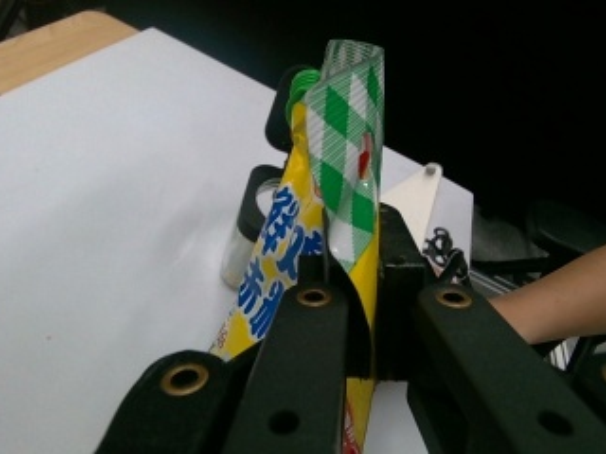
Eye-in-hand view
Tell me which of the spot at (178,122) and the spot at (218,326) is more distant from the lens. the spot at (178,122)
Which is at a greater distance from the camera, the spot at (25,110) or the spot at (120,239)? the spot at (25,110)
Camera-to-spot at (158,53) range in m? Roughly is fine. approx. 0.53m
Range to the spot at (105,89) in m? Roughly is fine. approx. 0.45m
I'm checking: the spot at (106,392) further than 0.5m from the camera? Reply YES or NO. NO
